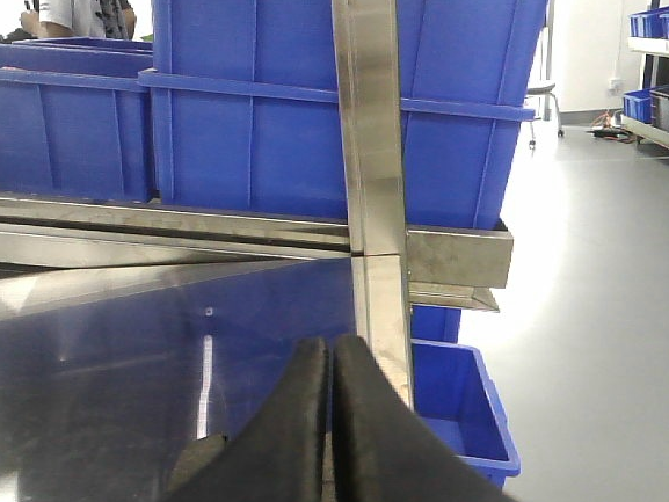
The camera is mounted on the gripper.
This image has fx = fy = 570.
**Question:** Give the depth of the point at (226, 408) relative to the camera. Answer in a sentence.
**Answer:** The camera is separated from the point at (226, 408) by 16.1 inches.

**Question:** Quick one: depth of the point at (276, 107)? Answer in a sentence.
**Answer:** The depth of the point at (276, 107) is 27.2 inches.

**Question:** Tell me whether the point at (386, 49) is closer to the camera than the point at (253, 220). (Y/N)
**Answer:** Y.

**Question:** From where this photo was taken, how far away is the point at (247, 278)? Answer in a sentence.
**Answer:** The point at (247, 278) is at a depth of 24.4 inches.

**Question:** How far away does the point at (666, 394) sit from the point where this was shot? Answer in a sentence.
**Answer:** The depth of the point at (666, 394) is 69.8 inches.

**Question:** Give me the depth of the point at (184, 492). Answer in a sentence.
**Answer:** The distance between the lens and the point at (184, 492) is 2.6 inches.

